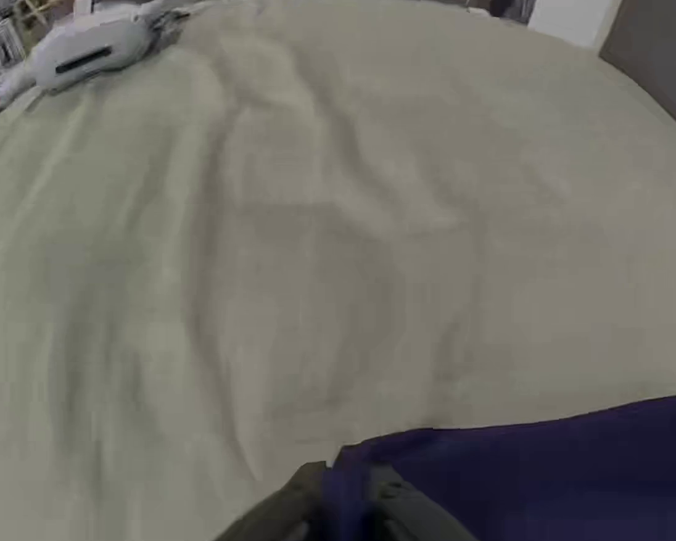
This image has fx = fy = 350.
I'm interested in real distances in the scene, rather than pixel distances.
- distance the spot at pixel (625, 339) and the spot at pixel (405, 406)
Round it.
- 0.17 m or so.
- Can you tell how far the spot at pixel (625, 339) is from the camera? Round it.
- It's about 0.18 m away.
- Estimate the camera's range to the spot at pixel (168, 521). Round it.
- About 0.11 m from the camera.
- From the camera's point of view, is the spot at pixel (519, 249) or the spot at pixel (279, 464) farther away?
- The spot at pixel (519, 249) is the farther one.
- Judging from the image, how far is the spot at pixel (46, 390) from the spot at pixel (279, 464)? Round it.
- I get 0.13 m.
